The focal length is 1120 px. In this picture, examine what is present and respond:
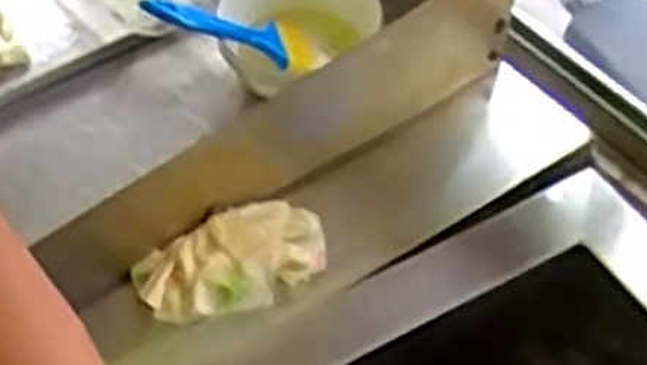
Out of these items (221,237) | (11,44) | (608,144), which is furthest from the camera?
(608,144)

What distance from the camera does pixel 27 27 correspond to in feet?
3.299

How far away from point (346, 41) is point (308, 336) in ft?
0.904

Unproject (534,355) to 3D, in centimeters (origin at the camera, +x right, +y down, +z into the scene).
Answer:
(17.5, 14.4, 93.9)

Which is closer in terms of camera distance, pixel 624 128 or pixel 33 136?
pixel 33 136

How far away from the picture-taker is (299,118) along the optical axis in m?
0.945

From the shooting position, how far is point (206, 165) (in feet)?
2.769

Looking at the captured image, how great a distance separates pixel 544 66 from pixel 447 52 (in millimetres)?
169

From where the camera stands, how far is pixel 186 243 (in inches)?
34.37

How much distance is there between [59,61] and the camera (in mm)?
995

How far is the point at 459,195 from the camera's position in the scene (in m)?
1.023

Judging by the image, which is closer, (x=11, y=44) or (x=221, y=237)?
(x=221, y=237)

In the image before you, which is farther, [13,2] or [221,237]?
[13,2]

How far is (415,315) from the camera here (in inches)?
31.56

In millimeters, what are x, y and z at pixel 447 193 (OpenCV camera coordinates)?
(112, 10, 1018)

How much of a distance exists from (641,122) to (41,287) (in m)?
0.771

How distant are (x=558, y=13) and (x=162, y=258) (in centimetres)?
211.6

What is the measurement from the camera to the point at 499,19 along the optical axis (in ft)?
3.430

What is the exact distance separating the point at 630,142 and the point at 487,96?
0.472 ft

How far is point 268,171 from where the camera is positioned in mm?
885

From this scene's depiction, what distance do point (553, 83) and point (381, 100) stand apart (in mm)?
241

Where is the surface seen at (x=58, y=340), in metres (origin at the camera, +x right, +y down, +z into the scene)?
(-0.099, 0.059, 0.419)

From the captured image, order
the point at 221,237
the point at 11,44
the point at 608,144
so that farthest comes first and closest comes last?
the point at 608,144
the point at 11,44
the point at 221,237
